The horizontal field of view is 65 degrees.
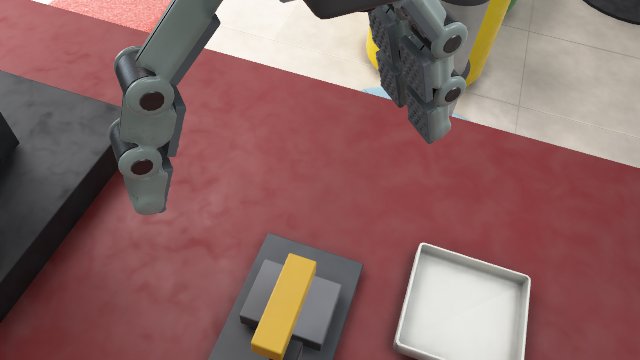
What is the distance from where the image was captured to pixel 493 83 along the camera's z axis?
6.525ft

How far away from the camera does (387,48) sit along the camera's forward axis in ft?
0.714

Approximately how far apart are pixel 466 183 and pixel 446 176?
28 millimetres

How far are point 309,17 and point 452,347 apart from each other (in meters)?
1.866

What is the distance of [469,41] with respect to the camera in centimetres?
105.7

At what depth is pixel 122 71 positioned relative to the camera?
15.9cm

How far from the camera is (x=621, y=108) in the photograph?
6.387ft

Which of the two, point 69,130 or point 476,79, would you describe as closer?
point 69,130

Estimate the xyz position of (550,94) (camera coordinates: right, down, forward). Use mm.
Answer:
(900, -334, 1970)

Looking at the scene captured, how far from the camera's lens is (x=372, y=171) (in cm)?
68.2

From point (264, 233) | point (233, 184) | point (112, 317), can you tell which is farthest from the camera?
point (233, 184)

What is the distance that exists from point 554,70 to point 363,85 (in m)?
0.805

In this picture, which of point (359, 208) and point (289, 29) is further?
point (289, 29)

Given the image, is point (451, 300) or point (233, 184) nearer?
point (451, 300)

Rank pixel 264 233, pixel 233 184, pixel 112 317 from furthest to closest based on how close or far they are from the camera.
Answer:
pixel 233 184
pixel 264 233
pixel 112 317

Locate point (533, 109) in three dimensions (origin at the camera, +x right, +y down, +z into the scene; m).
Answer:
(0.809, -0.267, 1.913)

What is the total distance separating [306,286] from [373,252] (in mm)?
171

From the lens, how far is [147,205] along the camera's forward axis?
0.196m

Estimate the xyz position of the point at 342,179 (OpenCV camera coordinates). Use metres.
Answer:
(0.030, -0.001, 0.671)

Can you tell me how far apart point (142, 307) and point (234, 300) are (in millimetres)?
99

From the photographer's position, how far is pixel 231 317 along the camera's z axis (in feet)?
1.763

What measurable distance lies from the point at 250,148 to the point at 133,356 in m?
0.301

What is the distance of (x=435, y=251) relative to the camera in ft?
1.955
